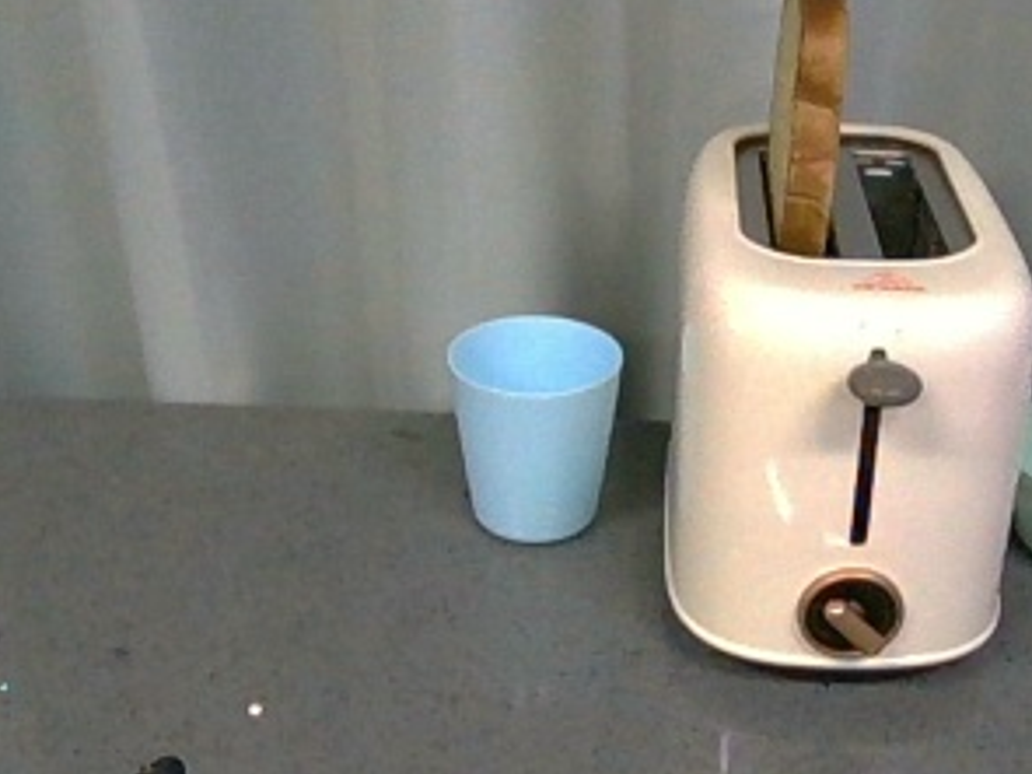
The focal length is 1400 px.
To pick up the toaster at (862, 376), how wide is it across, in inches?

Something like 5.1 inches.

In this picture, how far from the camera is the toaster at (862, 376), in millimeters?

Close to 472 millimeters.

